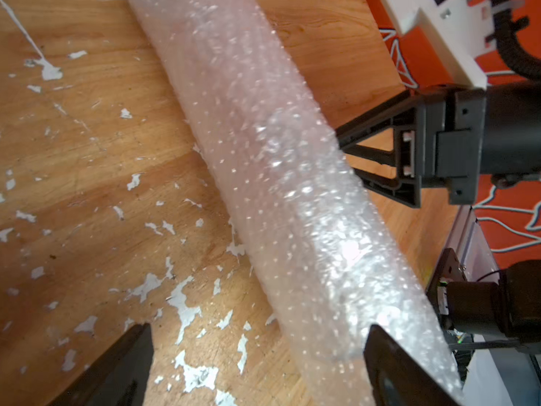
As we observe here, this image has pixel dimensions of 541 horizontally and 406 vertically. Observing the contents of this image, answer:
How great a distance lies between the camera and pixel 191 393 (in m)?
0.148

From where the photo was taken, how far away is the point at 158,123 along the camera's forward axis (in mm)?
172

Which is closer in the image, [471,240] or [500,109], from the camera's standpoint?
[500,109]

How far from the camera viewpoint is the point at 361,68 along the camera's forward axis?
400 mm

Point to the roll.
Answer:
(283,175)

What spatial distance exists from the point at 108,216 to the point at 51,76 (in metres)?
0.085

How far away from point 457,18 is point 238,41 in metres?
0.137

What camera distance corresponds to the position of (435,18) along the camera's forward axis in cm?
16.0

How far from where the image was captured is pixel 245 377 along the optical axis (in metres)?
0.170

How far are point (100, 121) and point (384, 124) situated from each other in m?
0.194

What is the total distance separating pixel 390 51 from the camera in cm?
55.5

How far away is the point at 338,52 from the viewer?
0.366m

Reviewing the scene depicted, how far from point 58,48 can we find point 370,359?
8.86 inches

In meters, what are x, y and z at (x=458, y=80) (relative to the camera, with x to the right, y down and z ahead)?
(0.126, -0.077, 0.171)

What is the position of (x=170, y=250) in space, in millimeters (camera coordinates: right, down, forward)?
(-66, 29, 158)

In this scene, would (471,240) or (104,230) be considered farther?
(471,240)

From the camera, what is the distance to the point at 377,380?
0.088 metres

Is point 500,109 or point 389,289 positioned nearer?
point 389,289
